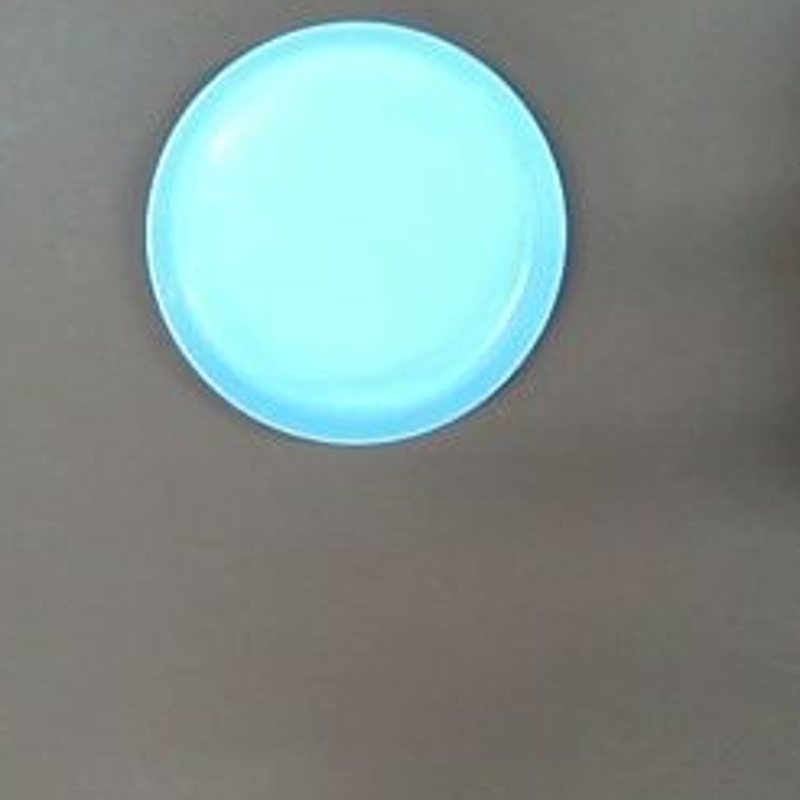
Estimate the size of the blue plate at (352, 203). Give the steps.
True span ≈ 18.6 cm
Edge pixels: (356, 24), (356, 443)
Span in pixels = 443 - 24 = 419 px
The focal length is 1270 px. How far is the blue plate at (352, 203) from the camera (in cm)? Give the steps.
Depth = focal length · true span / span in pixels = 1270 · 18.6 / 419 = 56.4 cm
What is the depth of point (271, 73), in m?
0.550
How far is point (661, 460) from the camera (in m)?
0.600
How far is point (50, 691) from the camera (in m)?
0.622
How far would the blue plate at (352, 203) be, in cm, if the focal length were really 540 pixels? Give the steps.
Depth = focal length · true span / span in pixels = 540 · 18.6 / 419 = 24.0 cm
